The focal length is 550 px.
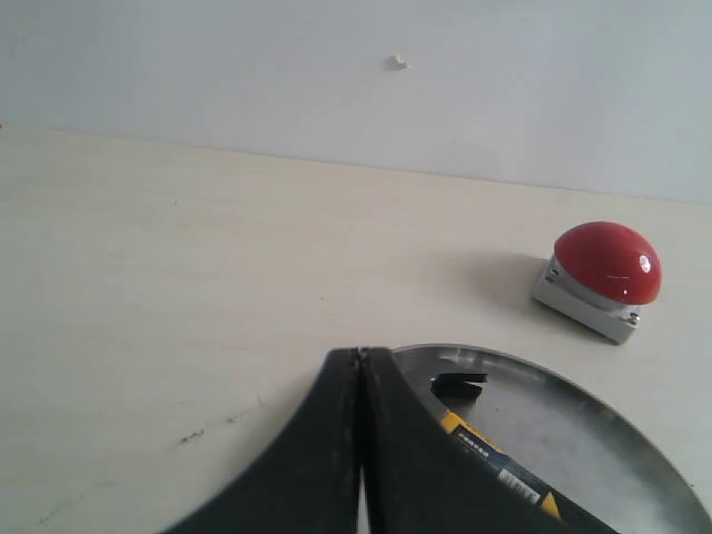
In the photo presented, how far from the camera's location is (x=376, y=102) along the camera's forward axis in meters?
0.606

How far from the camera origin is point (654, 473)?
351mm

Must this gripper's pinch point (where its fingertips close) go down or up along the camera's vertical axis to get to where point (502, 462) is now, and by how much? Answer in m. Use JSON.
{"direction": "down", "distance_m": 0.097}

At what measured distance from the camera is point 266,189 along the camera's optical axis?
57.2 cm

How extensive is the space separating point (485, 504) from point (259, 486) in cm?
2.7

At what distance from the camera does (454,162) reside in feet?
2.173

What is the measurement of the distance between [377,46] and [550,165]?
26.5cm

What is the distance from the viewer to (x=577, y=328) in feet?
1.561

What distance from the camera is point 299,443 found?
0.079 m

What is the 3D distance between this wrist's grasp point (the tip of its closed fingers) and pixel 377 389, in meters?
0.026

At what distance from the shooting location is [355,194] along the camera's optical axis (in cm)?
59.9

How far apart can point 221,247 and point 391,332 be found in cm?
16.7

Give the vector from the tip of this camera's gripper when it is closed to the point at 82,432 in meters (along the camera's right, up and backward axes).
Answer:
(-0.158, -0.077, -0.199)

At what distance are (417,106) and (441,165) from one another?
3.29 inches

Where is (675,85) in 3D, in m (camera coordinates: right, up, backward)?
(0.363, 0.177, -0.624)

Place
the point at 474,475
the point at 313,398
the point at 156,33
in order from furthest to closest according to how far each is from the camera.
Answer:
the point at 156,33 > the point at 313,398 > the point at 474,475

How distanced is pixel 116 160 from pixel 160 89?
0.087 m

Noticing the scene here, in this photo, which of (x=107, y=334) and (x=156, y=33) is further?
(x=156, y=33)

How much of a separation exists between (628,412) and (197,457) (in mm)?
304

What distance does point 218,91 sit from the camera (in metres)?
0.581

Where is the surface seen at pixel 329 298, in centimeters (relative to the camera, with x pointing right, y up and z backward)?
(-2.0, -4.6, -45.0)

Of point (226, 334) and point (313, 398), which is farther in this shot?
point (226, 334)

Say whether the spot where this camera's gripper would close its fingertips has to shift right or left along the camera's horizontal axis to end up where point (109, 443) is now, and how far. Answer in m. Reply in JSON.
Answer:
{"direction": "left", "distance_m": 0.141}

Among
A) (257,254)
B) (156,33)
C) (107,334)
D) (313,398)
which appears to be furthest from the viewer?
(156,33)

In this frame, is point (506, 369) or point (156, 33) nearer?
point (506, 369)

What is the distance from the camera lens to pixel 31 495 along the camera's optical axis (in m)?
0.285

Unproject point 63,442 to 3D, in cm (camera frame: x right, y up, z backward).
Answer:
(-16.3, -11.3, -31.2)
